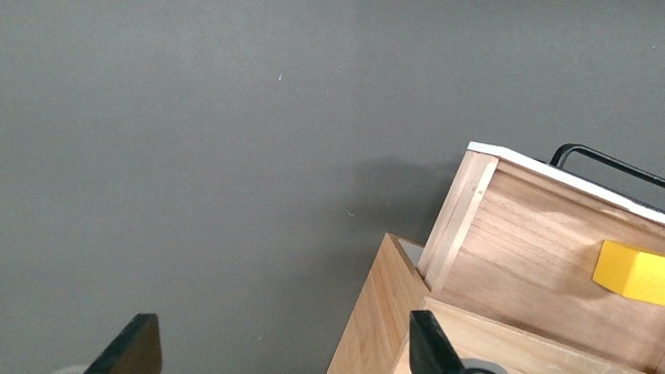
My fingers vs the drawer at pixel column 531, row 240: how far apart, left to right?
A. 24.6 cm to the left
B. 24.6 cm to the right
B
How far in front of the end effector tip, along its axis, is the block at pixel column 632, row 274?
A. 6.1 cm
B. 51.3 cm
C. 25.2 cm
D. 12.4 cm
C
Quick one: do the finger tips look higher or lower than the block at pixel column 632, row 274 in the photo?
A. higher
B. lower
B
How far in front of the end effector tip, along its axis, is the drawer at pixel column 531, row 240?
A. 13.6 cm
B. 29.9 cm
B
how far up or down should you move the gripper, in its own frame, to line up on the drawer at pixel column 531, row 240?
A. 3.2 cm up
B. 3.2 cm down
B
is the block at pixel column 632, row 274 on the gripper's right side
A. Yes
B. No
A
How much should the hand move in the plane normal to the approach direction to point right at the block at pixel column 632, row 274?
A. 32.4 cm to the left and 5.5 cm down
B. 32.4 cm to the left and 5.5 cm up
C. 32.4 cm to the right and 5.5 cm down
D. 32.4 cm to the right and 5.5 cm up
C
